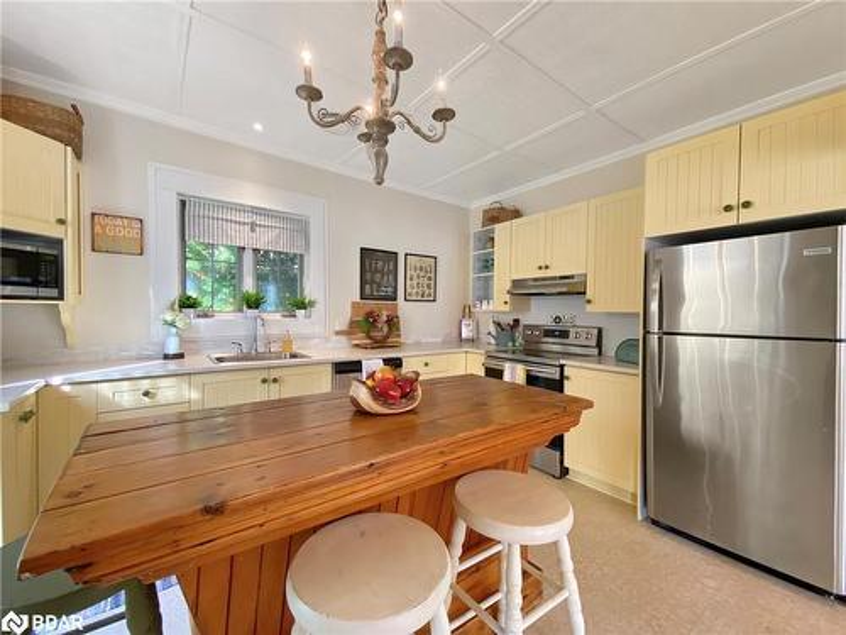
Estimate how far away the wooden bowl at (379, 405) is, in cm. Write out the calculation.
Endpoints: (349, 397), (421, 397)
Actual size ≈ 24.6 cm
Size in the image = 421 − 349 = 72 px
Focal length ≈ 350 px
Distance = focal length × actual size / size in the image = 350 × 24.6 / 72 = 119.6 cm
